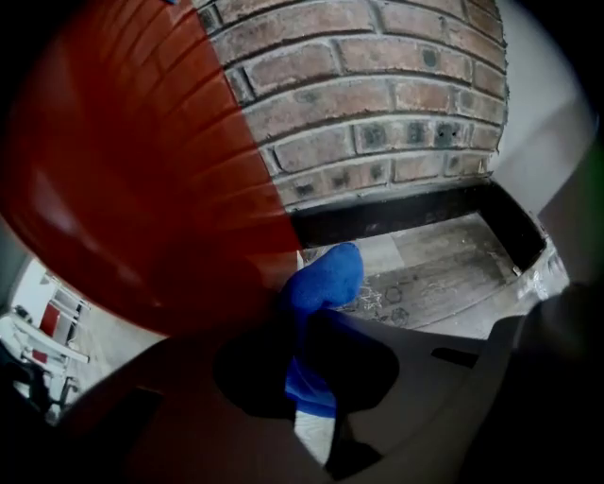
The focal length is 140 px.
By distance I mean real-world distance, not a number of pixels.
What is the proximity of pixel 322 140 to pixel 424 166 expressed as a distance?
19.1cm

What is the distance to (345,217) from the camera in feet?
0.876

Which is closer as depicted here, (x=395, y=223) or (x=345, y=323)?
(x=345, y=323)

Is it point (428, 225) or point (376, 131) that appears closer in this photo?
point (376, 131)

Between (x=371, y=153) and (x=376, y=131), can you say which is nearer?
(x=376, y=131)

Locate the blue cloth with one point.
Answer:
(325, 279)

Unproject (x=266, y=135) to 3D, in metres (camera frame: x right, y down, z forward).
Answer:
(-0.049, -0.147, 0.172)

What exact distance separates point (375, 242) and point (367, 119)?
23.1 centimetres

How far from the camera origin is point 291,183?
0.761ft

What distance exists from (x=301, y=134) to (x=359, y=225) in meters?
0.197

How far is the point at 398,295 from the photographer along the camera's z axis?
0.217 metres

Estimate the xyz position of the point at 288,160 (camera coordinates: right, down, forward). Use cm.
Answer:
(-2.0, -12.2, 20.1)

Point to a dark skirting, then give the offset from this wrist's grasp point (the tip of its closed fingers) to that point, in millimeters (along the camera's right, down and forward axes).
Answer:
(407, 213), offset (209, -108, 141)

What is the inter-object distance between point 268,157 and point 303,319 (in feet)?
0.705

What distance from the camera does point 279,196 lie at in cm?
25.0

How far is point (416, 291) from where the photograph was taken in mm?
207

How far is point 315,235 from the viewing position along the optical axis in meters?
0.303

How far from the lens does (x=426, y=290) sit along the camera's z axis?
201mm

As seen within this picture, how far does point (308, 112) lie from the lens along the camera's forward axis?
0.490ft
